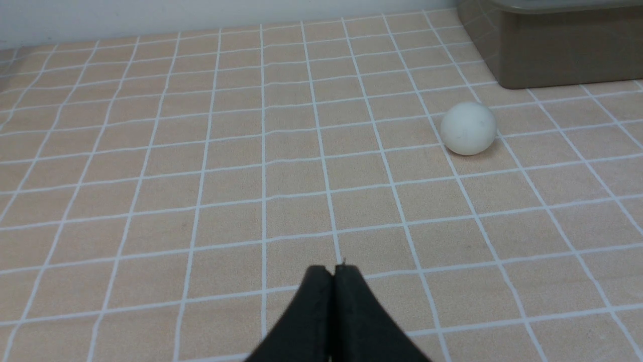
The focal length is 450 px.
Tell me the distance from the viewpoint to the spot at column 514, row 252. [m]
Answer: 0.287 m
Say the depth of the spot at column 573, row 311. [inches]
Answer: 10.1 in
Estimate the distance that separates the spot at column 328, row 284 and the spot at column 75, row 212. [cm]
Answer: 28.8 cm
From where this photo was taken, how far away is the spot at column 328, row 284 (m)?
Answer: 0.102 m
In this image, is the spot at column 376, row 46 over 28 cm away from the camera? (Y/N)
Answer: Y
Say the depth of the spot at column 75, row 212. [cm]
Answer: 32.7 cm
